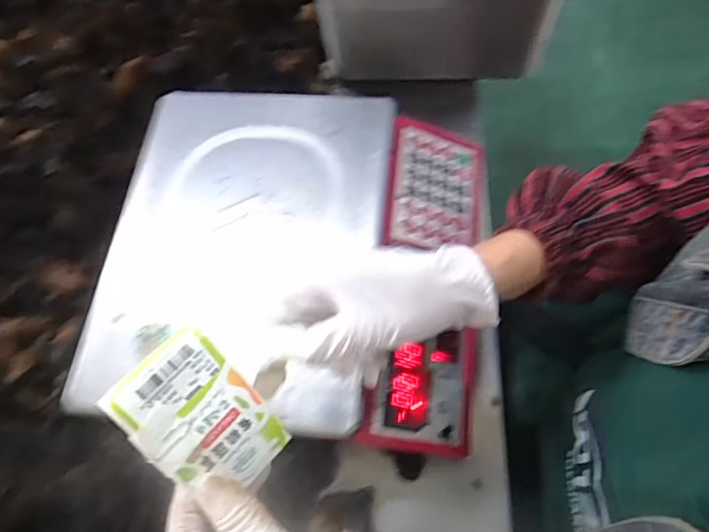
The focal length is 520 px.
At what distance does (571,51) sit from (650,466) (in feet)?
6.110

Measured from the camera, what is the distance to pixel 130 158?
51.5cm

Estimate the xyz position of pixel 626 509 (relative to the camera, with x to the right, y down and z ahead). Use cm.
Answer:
(14.2, 12.7, 26.4)

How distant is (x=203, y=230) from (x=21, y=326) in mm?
165

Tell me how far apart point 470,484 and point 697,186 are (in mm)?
288

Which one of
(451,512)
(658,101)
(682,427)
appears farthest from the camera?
(658,101)

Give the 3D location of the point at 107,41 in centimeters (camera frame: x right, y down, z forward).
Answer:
(-25.0, -22.8, 53.8)

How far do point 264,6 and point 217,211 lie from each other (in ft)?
0.967

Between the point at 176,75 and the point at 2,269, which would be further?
the point at 176,75

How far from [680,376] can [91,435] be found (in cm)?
42.5

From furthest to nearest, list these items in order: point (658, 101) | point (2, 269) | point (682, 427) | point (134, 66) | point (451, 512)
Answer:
point (658, 101) > point (134, 66) > point (2, 269) > point (451, 512) > point (682, 427)

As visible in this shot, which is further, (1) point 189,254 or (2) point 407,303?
(1) point 189,254

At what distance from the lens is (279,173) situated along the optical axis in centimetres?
45.8

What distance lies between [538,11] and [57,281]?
519 millimetres

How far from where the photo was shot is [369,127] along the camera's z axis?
1.546 ft

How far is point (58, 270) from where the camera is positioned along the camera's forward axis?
47.0 cm

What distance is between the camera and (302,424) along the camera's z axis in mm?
363

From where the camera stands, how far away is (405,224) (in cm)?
46.1

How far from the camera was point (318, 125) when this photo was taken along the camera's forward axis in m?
0.471

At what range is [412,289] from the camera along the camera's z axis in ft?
0.894

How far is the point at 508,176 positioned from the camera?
1513 millimetres

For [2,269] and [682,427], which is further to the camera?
[2,269]

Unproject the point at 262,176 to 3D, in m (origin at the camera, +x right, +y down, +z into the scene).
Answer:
(-0.080, -0.078, 0.457)
